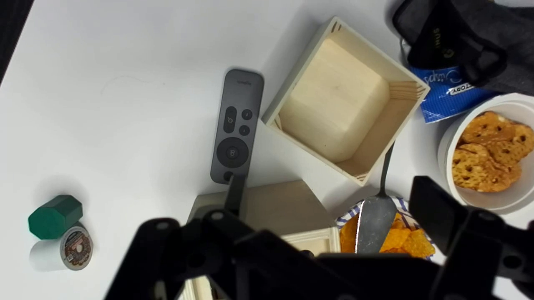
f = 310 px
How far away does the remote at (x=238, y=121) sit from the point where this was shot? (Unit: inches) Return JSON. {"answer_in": 14.6}
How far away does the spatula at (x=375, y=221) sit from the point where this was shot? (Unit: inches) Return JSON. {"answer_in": 15.0}
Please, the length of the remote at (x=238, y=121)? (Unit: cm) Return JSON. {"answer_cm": 14.1}
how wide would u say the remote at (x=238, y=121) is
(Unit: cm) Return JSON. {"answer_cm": 4.8}
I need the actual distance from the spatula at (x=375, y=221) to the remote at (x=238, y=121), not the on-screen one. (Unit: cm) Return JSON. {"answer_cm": 20.9}
